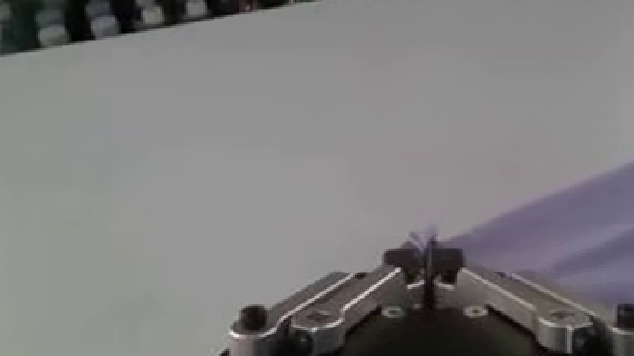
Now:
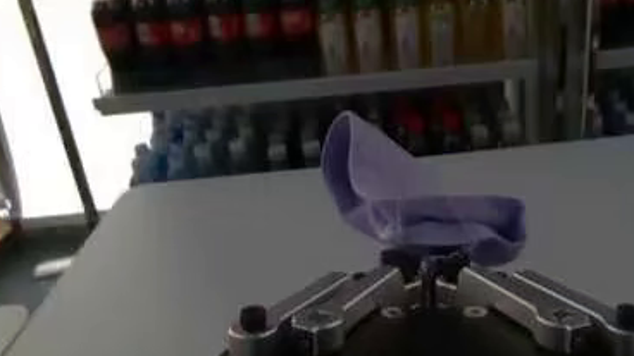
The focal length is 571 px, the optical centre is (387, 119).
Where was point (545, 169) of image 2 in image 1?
[479, 9]
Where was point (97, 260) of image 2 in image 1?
out of view
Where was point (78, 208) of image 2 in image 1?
out of view
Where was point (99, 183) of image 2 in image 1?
out of view
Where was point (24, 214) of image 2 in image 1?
out of view
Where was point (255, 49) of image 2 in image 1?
out of view
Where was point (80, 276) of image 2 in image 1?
out of view
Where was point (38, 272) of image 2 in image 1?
out of view
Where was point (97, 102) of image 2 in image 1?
out of view
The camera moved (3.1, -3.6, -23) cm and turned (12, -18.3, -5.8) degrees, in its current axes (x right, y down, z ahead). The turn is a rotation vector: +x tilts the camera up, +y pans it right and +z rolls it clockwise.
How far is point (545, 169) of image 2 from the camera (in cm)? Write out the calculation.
Match in image 1: (479, 9)
Lens distortion: small
Corrected for the turn = (479, 9) rotated by (-12, 18.3, 5.8) degrees = (686, 146)
Disparity in x = 686 - 545 = 141 px
Pixels from centre = 686 - 387 = 299 px
Depth = (focal length × move right - pixels from centre × move ahead) / disparity = (571 × 3.1 - 299 × (-23)) / 141 = (1770.1 - (-6877)) / 141 = 8647.1 / 141 = 61.3 cm
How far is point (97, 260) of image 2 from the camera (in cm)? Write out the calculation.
Match in image 1: out of view, so can't triangulate
Depth ≈ 52.1 cm
